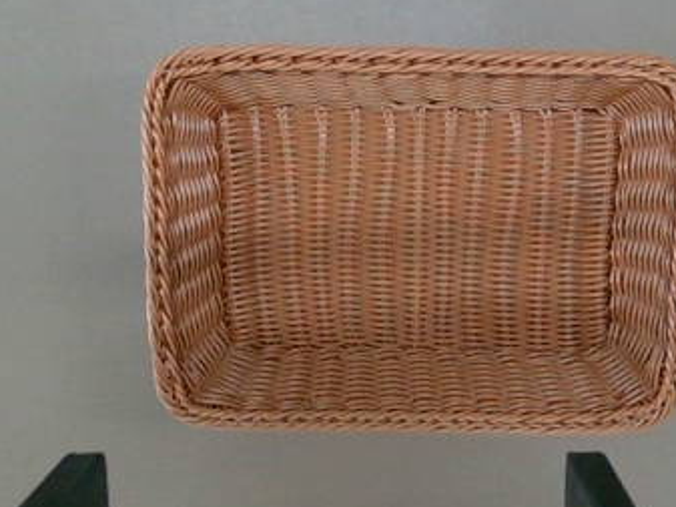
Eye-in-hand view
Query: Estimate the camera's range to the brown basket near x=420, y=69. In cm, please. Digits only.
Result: 46.0
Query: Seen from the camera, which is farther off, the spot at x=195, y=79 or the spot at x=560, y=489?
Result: spot at x=560, y=489
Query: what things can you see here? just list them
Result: a woven basket, a grey surface, two dark gripper fingertips
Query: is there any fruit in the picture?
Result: no, there isn't any
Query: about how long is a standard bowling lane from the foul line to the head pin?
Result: 60 feet, about 18.3 metres
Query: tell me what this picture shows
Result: an empty brown woven basket sits on a plain grey surface, seen from above, with two dark gripper tips at the bottom edge.
